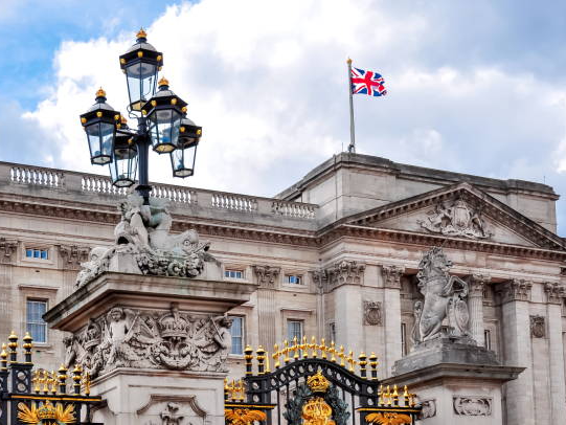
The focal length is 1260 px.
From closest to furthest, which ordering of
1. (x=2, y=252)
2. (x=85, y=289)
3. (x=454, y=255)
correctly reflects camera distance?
(x=85, y=289)
(x=2, y=252)
(x=454, y=255)

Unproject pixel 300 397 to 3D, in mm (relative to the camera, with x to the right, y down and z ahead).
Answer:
(245, 2542, 17330)

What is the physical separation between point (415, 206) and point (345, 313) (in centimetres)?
634

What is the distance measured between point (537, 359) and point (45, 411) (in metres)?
45.6

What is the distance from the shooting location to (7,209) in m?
48.4

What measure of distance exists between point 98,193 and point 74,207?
1540 millimetres

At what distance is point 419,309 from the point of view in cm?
1946

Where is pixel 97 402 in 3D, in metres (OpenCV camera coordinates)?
(-2.22, 2.28, 15.08)

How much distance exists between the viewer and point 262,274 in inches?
2109

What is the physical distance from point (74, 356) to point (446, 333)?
220 inches

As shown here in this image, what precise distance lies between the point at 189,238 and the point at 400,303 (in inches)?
1581

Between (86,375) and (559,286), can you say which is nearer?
(86,375)

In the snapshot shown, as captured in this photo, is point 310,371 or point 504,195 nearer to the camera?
point 310,371

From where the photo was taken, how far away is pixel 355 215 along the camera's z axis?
53.4m

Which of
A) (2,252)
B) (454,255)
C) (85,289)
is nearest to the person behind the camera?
(85,289)

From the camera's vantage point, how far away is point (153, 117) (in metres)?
16.0

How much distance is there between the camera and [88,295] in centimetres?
1512

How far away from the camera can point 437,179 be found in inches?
2312

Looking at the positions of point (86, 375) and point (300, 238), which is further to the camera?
point (300, 238)

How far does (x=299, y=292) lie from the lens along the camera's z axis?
179 ft

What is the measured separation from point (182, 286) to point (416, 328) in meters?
5.91

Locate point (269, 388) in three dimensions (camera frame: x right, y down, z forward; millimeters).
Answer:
(-184, 2381, 16999)

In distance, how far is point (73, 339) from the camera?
16.2 metres
